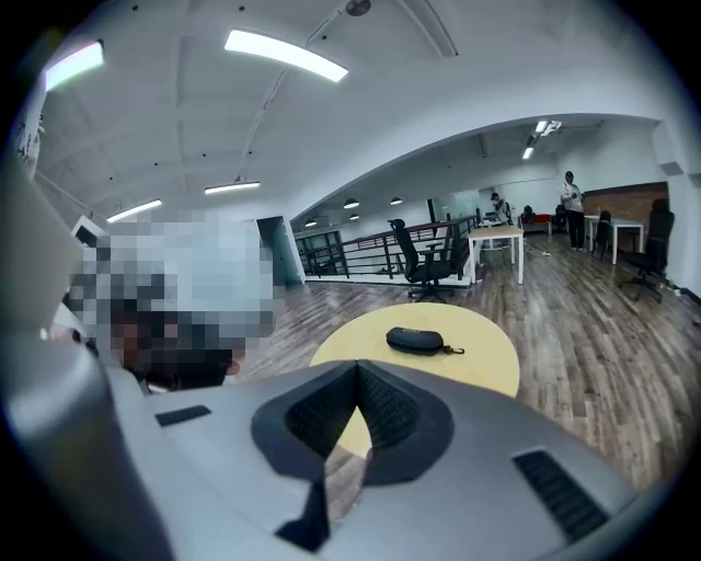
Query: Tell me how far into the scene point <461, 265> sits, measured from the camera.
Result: Roughly 2.25 m from the viewpoint.
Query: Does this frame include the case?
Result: yes
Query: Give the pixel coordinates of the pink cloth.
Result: I can't answer that: there isn't a pink cloth in the photo.
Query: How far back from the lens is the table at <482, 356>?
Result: The depth is 0.34 m.
